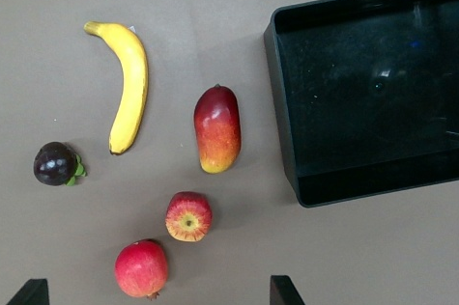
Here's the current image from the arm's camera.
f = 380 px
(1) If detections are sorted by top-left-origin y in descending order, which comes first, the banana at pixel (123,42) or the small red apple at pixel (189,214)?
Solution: The small red apple.
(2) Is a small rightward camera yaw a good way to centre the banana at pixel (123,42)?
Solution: No.
